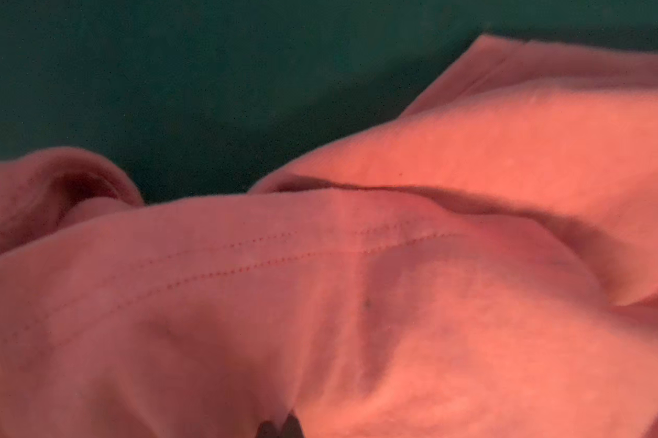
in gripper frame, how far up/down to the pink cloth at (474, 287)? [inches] Up by 1.0 in
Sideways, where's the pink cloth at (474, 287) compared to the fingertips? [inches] Right by 2.2 in
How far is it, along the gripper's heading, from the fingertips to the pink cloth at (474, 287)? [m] 0.020 m
